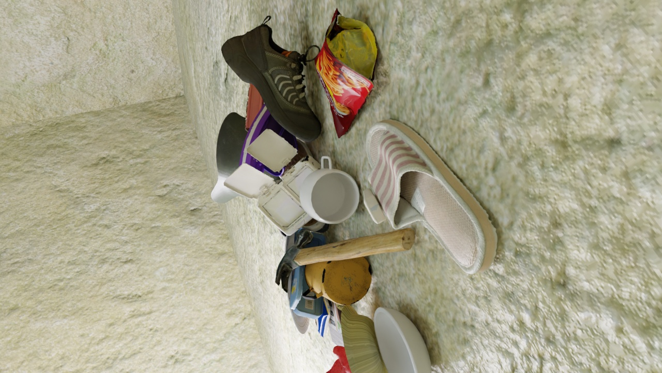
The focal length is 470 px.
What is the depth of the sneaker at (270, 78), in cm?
87.2
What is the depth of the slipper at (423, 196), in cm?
58.5
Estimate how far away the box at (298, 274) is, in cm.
97.6
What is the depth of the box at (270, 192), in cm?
86.9
